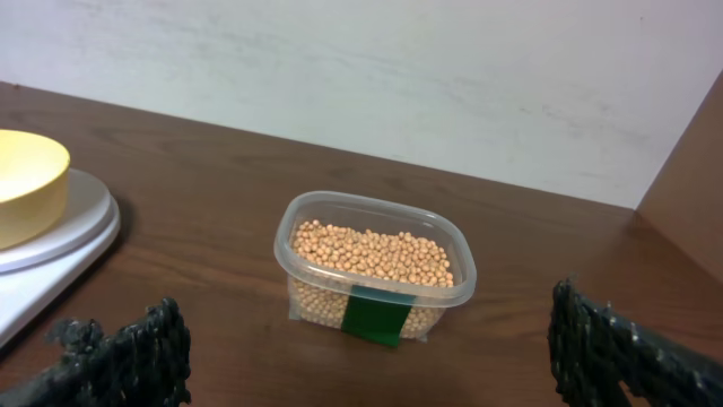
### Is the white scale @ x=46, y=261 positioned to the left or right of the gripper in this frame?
For the white scale @ x=46, y=261, it's left.

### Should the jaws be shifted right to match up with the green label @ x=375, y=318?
yes

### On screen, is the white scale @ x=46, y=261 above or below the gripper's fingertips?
The white scale @ x=46, y=261 appears above the gripper's fingertips in the image.

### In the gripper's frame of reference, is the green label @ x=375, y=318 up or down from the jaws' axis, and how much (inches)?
Move the gripper 4.9 in down.

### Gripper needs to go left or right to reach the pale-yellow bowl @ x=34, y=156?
Left, judging by the image.

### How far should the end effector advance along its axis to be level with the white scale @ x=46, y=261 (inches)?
6.0 in from the fingertips.

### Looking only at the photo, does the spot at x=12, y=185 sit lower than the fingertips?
No.

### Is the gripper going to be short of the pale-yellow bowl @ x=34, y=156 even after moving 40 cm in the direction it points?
no

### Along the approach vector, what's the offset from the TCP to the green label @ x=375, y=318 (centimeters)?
Estimated 14.4 cm.

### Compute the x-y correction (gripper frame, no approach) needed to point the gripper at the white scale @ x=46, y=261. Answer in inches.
Go 9.1 in left and 3.2 in down.

